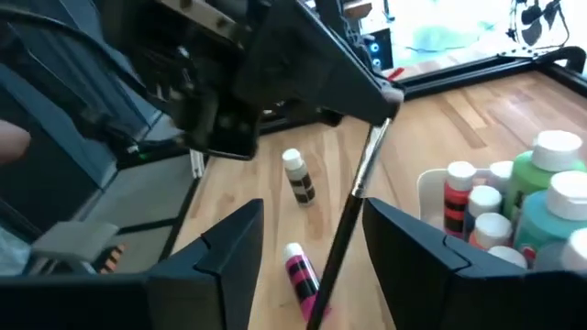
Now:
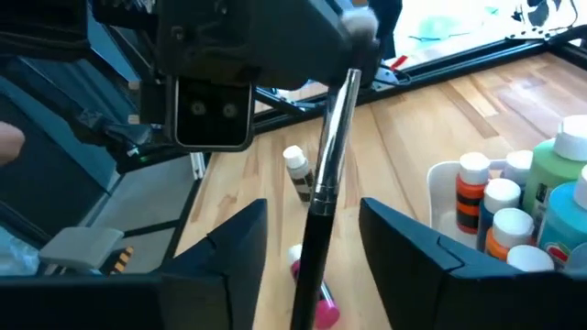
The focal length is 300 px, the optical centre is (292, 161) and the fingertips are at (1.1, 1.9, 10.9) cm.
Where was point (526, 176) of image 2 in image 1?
[507, 184]
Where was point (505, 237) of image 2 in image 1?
[486, 239]
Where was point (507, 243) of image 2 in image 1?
[487, 244]
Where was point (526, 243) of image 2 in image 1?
[503, 244]
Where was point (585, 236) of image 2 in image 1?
[553, 239]
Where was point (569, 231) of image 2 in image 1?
[540, 234]
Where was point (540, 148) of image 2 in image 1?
[519, 159]
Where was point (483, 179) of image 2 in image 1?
[468, 186]
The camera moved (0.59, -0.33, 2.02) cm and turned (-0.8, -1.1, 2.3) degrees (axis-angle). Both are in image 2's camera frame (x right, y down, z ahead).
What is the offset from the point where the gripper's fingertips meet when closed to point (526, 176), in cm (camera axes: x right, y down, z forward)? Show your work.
In image 1: (507, 184)
Lens distortion: small
Corrected for the turn = (507, 184) rotated by (0.8, 1.1, -2.3) degrees = (516, 171)
Shift in x = 516 - 526 = -10 px
Pixels from centre = 516 - 292 = 224 px
Depth = (focal length * move right - pixels from centre * move ahead) / shift = (300 * 0.59 - 224 * 2.02) / (-10) = (177 - 452.48) / (-10) = -275.48 / (-10) = 27.5 cm
Right of the camera ~ 21.9 cm
Down from the camera ~ 1.4 cm
From the fingertips = (right, down, depth) - fingertips = (21.9, 1.4, 27.5) - (1.1, 1.9, 10.9) = (20.8, -0.5, 16.6) cm
Is that point where the fingertips would close? no
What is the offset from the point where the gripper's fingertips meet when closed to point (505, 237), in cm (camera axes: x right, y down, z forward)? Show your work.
In image 1: (486, 239)
Lens distortion: small
Corrected for the turn = (486, 239) rotated by (0.8, 1.1, -2.3) degrees = (497, 227)
Shift in y = 227 - 237 = -10 px
Pixels from centre = 227 - 161 = 66 px
Depth = (focal length * move down - pixels from centre * move ahead) / shift = (300 * (-0.33) - 66 * 2.02) / (-10) = (-99 - 133.32) / (-10) = -232.32 / (-10) = 23.2 cm
Right of the camera ~ 16.8 cm
Down from the camera ~ 6.0 cm
From the fingertips = (right, down, depth) - fingertips = (16.8, 6.0, 23.2) - (1.1, 1.9, 10.9) = (15.7, 4.1, 12.3) cm
Is that point where the fingertips would close? no
